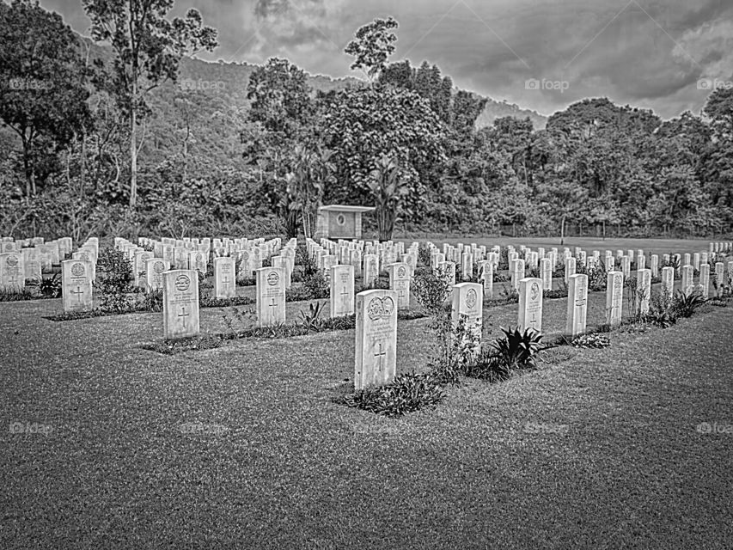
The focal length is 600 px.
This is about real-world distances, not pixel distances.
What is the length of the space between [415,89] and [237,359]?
47780 mm

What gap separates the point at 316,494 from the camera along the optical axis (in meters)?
4.27

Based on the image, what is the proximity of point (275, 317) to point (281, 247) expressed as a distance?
1741 cm

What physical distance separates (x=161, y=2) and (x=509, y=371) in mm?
42760

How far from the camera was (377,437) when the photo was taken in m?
5.37

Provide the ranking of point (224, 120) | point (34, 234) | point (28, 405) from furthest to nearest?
point (224, 120) > point (34, 234) > point (28, 405)

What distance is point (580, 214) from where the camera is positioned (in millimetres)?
55336

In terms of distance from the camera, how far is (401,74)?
172 ft

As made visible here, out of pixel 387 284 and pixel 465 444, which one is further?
pixel 387 284

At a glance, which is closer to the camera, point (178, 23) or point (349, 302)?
point (349, 302)

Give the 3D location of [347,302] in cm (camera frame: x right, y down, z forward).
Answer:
(-36, 53, 1144)

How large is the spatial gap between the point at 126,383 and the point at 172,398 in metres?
0.87

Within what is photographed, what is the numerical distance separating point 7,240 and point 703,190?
5226 centimetres

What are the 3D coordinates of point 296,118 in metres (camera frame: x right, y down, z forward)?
(-6.04, -13.59, 51.98)

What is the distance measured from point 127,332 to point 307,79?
47481 mm

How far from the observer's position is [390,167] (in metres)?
39.1

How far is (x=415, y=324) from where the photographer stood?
11.2 metres

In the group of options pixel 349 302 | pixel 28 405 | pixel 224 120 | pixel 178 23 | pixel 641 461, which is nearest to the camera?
pixel 641 461

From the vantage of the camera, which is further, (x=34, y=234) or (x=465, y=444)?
(x=34, y=234)

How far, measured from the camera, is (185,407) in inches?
240

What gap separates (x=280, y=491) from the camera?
14.1ft

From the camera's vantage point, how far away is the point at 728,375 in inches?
303

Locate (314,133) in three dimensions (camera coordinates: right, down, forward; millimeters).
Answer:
(-4258, -11469, 48696)
